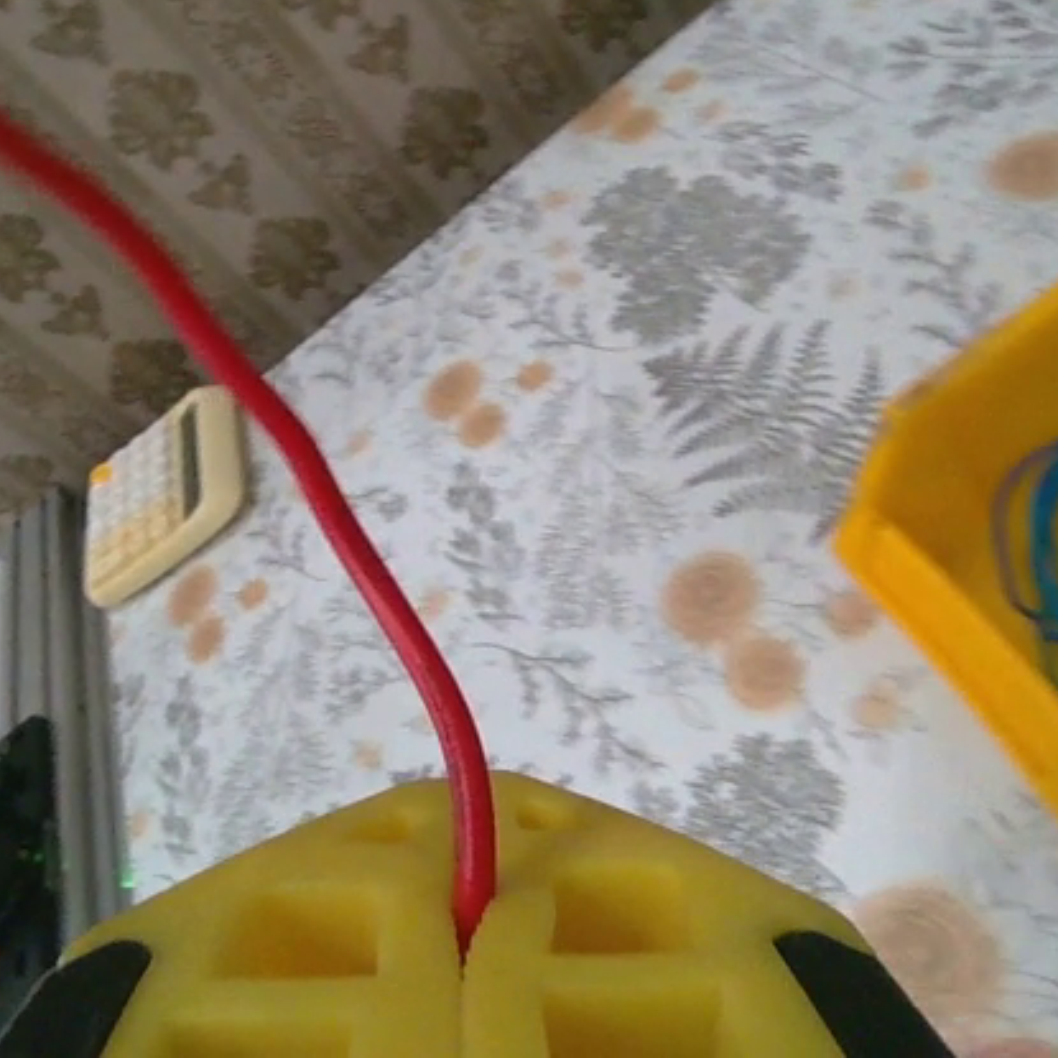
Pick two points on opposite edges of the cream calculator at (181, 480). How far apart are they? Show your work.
True size: about 12.9 cm
Opposite edges: (85, 557), (239, 435)
Apparent size = sqrt((239 - 85)^2 + (557 - 435)^2) = 196 px
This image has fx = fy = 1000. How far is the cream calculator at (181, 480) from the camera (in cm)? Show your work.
Depth = focal length * true size / apparent size = 1000 * 12.9 / 196 = 65.8 cm
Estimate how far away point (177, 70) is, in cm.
63.1
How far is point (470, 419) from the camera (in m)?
0.550
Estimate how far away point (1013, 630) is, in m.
0.327
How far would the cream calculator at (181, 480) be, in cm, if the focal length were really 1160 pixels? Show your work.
Depth = focal length * true size / apparent size = 1160 * 12.9 / 196 = 76.3 cm
